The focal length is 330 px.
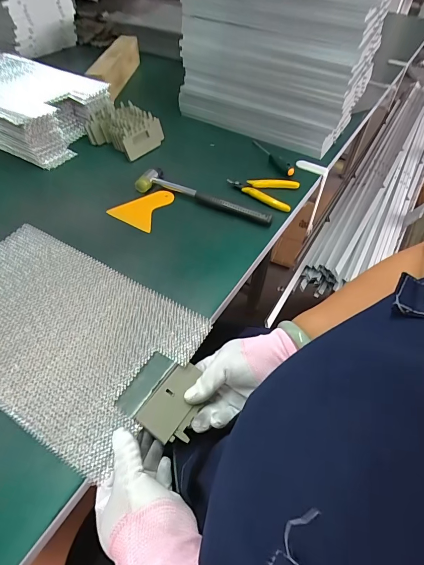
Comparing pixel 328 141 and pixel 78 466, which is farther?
pixel 328 141

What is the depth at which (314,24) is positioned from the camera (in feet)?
1.728

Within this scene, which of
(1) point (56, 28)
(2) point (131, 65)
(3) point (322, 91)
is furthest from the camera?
(1) point (56, 28)

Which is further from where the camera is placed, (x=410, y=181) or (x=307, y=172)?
(x=410, y=181)

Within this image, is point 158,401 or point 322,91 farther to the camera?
point 322,91

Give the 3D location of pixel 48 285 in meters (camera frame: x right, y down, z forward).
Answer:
(-0.217, 0.004, 0.443)

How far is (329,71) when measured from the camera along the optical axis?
0.556 m

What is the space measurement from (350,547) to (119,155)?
668 mm

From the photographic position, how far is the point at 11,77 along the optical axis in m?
0.652

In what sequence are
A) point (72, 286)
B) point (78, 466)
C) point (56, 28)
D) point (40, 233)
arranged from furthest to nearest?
point (56, 28) → point (40, 233) → point (72, 286) → point (78, 466)

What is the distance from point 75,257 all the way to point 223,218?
0.235 m

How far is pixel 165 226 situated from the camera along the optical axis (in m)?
0.529

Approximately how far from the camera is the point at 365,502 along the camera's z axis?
14.6cm

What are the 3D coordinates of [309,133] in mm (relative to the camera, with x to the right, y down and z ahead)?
(187, -284, 640)

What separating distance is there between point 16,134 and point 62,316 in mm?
369

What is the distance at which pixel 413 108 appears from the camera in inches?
44.43

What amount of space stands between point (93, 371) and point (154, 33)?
3.399 ft

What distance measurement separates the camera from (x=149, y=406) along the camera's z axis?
1.160ft

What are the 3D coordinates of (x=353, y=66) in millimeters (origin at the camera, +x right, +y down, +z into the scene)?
(225, -342, 531)

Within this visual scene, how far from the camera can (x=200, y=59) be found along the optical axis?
2.187 feet

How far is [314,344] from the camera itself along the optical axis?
0.836ft

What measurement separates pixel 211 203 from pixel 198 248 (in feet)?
0.288

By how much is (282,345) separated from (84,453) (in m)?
0.224
